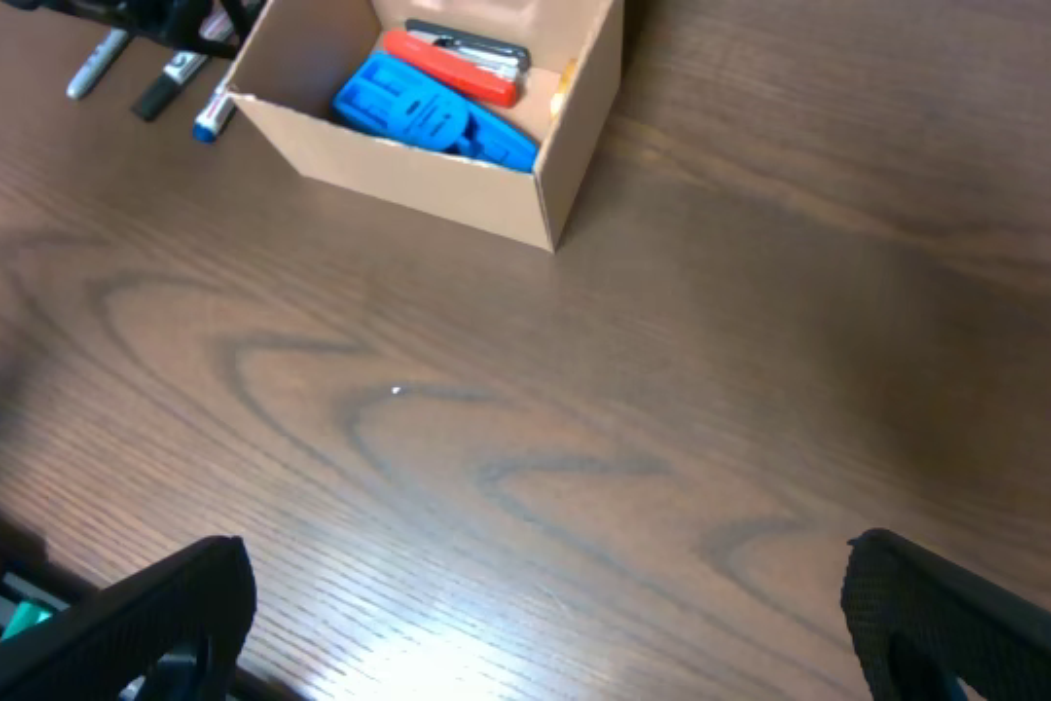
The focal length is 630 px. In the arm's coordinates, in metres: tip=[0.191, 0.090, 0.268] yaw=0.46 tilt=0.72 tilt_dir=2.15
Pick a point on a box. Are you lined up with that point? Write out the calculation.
Box: at (316, 37)
Spot straight below the gripper: (592, 543)
Gap right in the image ≈ -0.171 m
Gap up in the image ≈ 0.312 m
Image right, in the arm's axes = (cos(yaw), sin(yaw)) = (cos(0.46), sin(0.46)) = (0.896, 0.444)
Image up, in the arm's axes = (-sin(yaw), cos(yaw)) = (-0.444, 0.896)
Move = gap right × image right + gap up × image up = -0.171 × (0.896, 0.444) + 0.312 × (-0.444, 0.896) = (-0.292, 0.204) m
Target = tip + move = (0.191, 0.090) + (-0.292, 0.204) = (-0.101, 0.294) m
Length of the move = √((-0.292)² + 0.204²) = 0.356 m
Lined up (within 0.02 m)? 0.356 ≥ 0.02, so no
